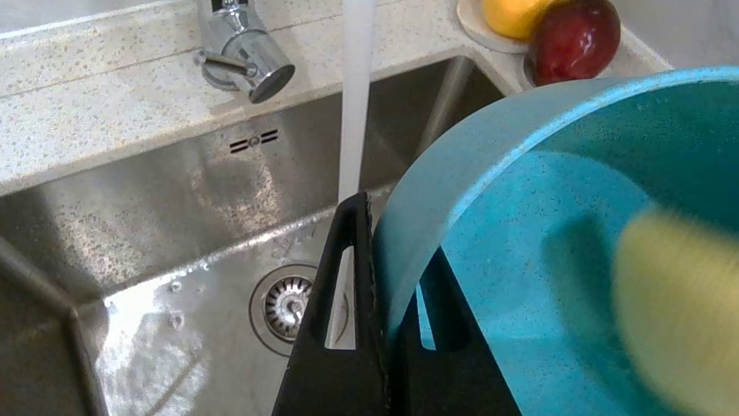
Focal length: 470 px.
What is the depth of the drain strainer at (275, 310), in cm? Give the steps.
Physical size ≈ 10.1 cm
Edge pixels: (265, 344), (290, 265)
Apparent size = √((290 - 265)² + (344 - 265)²) = 83 px
Depth = focal length × physical size / apparent size = 470 × 10.1 / 83 = 57.2 cm
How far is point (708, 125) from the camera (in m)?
0.115
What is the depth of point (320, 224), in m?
0.601
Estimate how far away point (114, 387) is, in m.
0.489
